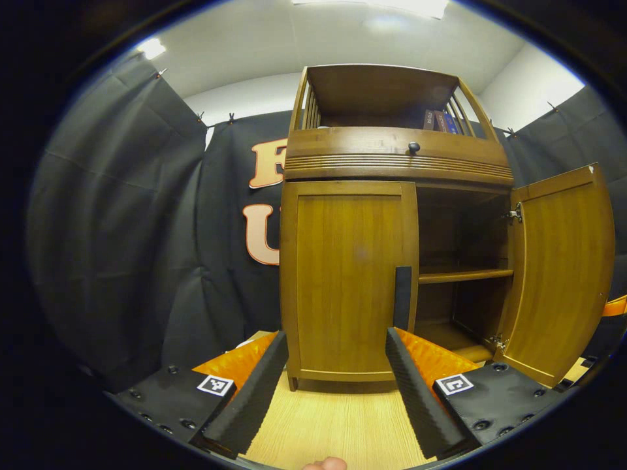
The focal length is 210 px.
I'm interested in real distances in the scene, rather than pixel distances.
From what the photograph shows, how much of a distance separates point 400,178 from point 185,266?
1.00 meters

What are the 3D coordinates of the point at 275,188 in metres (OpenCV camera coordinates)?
(-0.191, -0.259, 0.994)

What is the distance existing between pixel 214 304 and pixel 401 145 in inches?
44.22

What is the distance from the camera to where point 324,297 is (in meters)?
0.40

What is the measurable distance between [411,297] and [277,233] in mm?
723

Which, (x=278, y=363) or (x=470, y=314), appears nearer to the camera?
(x=278, y=363)

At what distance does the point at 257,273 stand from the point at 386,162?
833 mm

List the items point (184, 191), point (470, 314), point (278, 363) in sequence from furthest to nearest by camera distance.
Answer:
point (184, 191), point (470, 314), point (278, 363)

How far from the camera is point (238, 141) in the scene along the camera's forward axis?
1.08 m

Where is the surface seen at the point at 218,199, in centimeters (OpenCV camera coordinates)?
(-52.4, -22.0, 104.9)

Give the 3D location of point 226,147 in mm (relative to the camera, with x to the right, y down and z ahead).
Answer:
(-527, -584, 1073)

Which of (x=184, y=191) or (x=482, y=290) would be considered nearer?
(x=482, y=290)

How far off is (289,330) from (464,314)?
2.081ft

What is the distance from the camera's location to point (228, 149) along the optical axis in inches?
42.29

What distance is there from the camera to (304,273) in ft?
1.35

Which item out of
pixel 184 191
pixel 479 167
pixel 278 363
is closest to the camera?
pixel 278 363

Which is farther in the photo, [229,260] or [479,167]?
[229,260]

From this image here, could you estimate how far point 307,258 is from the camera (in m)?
0.41

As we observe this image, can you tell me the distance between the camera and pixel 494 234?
0.43 metres

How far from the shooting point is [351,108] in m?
0.80

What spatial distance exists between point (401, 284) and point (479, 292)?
41.5cm

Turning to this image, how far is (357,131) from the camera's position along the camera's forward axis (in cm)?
43.0

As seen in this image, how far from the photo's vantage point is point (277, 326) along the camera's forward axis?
96.4cm
